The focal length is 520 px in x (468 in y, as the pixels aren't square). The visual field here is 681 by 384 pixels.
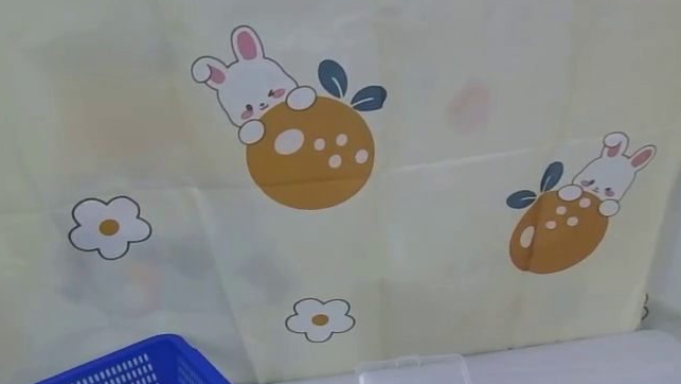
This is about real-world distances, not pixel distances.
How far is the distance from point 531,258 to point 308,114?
1.213 feet

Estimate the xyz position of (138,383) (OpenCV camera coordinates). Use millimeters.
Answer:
(-277, 290, 667)

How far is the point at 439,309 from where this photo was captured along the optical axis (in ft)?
2.274

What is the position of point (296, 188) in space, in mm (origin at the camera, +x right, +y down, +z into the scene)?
(-49, -3, 570)

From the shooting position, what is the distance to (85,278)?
23.68 inches

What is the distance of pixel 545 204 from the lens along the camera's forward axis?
2.141 feet

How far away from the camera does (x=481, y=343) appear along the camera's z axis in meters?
0.738

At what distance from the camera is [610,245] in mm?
701

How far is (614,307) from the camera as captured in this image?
0.770 m

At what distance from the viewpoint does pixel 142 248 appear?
614 mm

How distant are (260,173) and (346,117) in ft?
0.359

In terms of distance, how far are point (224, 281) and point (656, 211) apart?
22.05 inches

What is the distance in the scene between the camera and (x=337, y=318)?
663mm

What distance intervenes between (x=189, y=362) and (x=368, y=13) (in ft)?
1.605

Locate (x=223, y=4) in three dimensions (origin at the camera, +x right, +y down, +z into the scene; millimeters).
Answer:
(-105, -182, 492)

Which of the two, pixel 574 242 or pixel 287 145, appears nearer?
pixel 287 145

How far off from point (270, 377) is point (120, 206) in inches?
13.23

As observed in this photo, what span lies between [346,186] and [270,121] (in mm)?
112

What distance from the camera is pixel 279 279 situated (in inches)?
24.64
